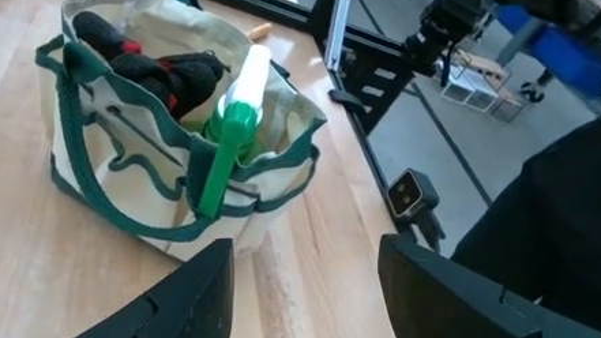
[request] As seen in the photo, which lies farther from the camera: the surface at column 498, row 308 or the surface at column 165, row 17?
[reply] surface at column 165, row 17
[request] camera to the surface at column 160, row 252 distance pls
I need it in inches.
[reply] 13
[request] depth of the surface at column 530, row 48 relative to the surface at column 310, row 68, how much more
I need it in inches.
[reply] 126
[request] Give me the depth of the surface at column 296, row 303. I need it in inches.
[reply] 14
